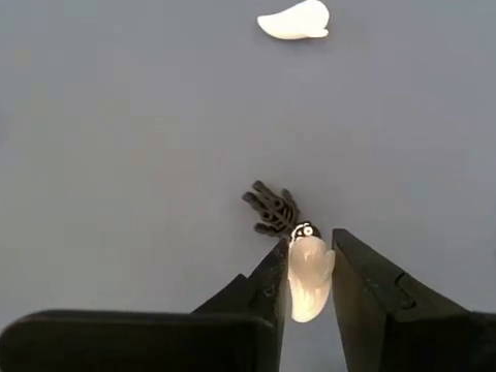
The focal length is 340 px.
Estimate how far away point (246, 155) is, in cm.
14.3
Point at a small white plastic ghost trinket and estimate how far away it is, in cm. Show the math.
Position in the image: (300, 22)
Edge pixels: (258, 23), (328, 18)
Apparent size = sqrt((328 - 258)**2 + (23 - 18)**2) = 70 px
Physical size ~ 3.1 cm
Distance from the camera = focal length * physical size / apparent size = 340 * 3.1 / 70 = 15.1 cm
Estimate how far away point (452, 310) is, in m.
0.06
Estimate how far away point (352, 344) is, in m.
0.07
